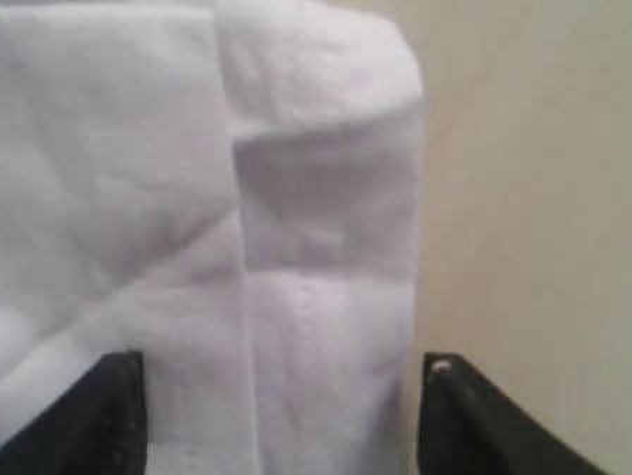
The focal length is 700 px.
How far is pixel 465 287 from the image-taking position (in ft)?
0.424

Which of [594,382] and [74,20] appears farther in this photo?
[594,382]

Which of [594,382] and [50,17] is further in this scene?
[594,382]

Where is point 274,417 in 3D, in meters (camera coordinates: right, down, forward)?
(-0.008, 0.033, 0.128)

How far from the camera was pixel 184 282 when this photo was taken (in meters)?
0.121

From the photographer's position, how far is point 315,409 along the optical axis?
0.128 metres

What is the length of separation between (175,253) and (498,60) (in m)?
0.064

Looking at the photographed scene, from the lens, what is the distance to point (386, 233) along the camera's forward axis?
125 millimetres

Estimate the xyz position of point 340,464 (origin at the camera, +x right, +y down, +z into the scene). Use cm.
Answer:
(0.4, 4.2, 13.1)

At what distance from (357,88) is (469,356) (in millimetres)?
55

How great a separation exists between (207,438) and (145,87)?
0.063 meters

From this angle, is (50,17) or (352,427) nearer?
(50,17)

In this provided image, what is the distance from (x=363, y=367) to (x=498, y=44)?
6.1cm

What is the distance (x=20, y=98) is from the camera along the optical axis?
112 mm

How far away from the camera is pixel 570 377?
136 mm

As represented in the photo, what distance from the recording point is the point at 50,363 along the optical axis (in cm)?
11.9

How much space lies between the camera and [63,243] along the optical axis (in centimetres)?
11.6

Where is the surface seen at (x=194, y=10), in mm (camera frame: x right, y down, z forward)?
(-20, -37, 111)

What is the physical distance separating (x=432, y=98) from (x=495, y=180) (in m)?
0.019

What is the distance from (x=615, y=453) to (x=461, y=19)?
0.289 ft

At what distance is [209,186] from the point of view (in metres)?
0.117
